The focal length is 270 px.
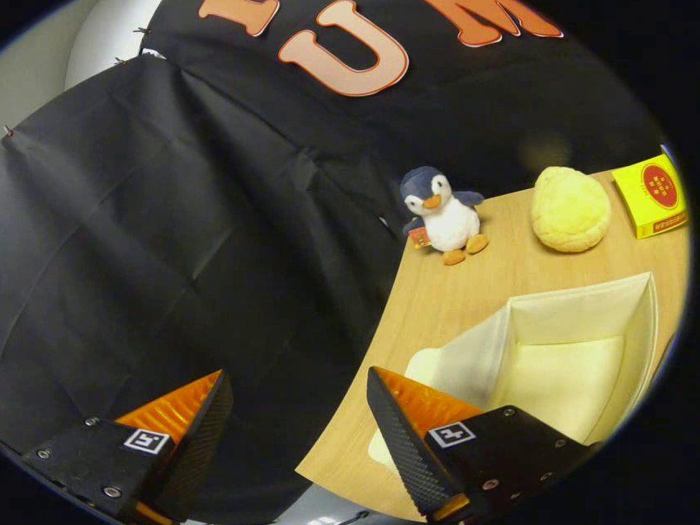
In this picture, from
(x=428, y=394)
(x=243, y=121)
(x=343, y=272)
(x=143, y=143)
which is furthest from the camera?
(x=343, y=272)

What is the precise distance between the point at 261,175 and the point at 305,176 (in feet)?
0.460

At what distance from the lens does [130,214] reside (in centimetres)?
52.9

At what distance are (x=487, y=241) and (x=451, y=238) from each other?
0.086m

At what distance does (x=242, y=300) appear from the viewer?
0.729 metres

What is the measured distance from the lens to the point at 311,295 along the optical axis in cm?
90.7

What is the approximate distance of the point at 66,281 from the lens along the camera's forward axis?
0.387m

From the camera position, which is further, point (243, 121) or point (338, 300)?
point (338, 300)

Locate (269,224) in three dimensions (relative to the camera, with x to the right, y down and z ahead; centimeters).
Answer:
(-25.2, -14.1, 82.4)

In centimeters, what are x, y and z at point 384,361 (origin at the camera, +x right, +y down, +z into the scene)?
(7.6, 22.4, 51.1)

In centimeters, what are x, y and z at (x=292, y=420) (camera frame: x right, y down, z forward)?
(-17.4, 65.0, 80.0)

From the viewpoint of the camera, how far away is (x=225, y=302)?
692 mm

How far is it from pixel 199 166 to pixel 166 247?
29.3 centimetres

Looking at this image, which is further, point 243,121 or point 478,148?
point 243,121

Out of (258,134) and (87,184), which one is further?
(258,134)

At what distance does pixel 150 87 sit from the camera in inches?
21.39

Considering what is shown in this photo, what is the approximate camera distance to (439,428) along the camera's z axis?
7.6cm

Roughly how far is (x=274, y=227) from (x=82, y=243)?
59.0 cm

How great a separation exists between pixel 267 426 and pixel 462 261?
82.4cm

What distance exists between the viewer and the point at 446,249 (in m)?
0.551

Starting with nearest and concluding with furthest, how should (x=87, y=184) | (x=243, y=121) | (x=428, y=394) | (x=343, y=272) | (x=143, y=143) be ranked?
(x=428, y=394) < (x=87, y=184) < (x=143, y=143) < (x=243, y=121) < (x=343, y=272)

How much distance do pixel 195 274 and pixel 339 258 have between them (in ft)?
1.573

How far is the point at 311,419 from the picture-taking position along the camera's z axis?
2.827 feet
